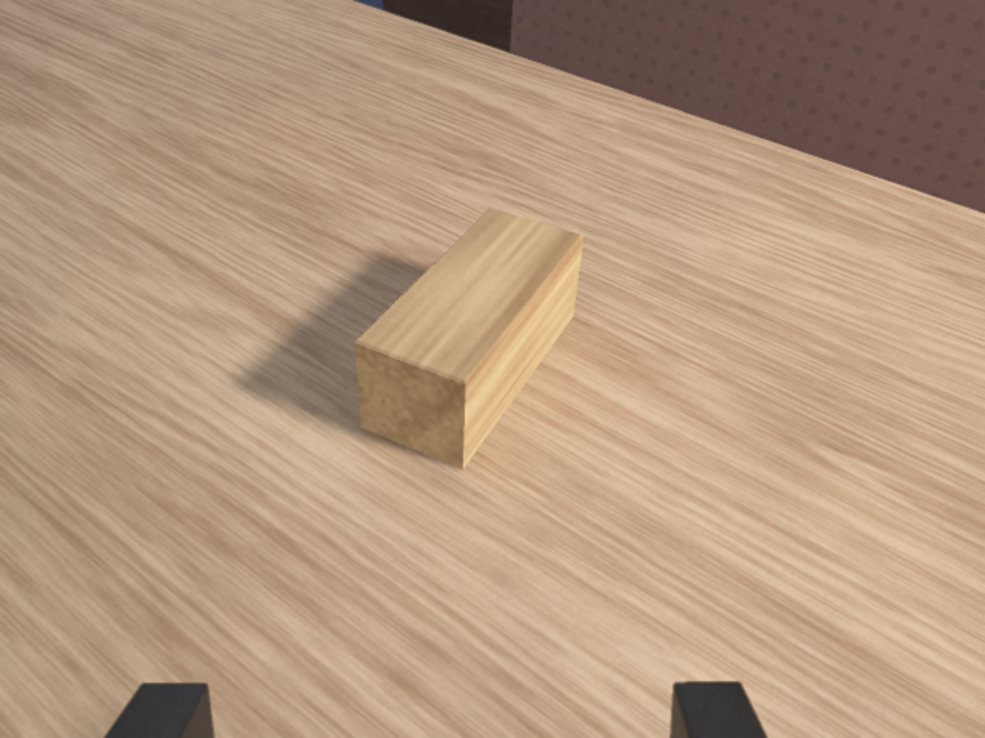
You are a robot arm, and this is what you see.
<question>What would it take, sideways and vertically, for the arm to point at pixel (480, 291)? (in centimetres) Number only. Positive means left and down.</question>
<answer>(-0.2, -2.5)</answer>
<question>Is the block within 3 centimetres of the gripper's line of approach? Write 1 for yes and 0 for no.</question>
<answer>1</answer>
<question>Check the distance from my fingertips to pixel (317, 517). (in centimetres) Number only.</question>
<answer>9.4</answer>
<question>What's the sideways correction so the jaws line up with pixel (8, 572)? (in centimetres) Number only. Positive means left.</question>
<answer>+8.9</answer>
<question>What forward advance puts the fingertips level with the block? (in centimetres) Number only.</question>
<answer>10.3</answer>
<question>Along the approach vector, what's the offset from the TCP to pixel (480, 291)? (in centimetres) Number only.</question>
<answer>11.8</answer>
